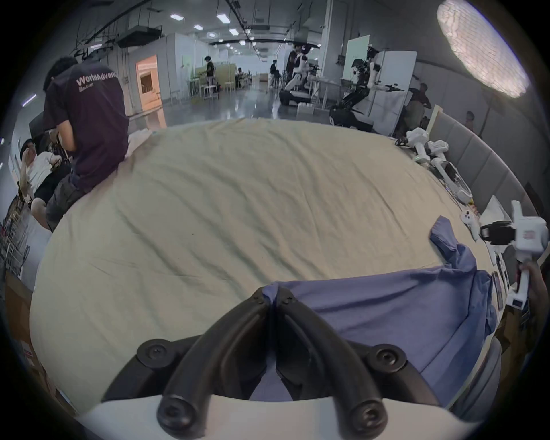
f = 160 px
The distance between the camera and point (347, 259) comes out to 23.8 cm.
Measured from the camera, point (190, 90) is 407.8 cm away.
The estimated depth of point (311, 233) from the camera is 26.6 cm.
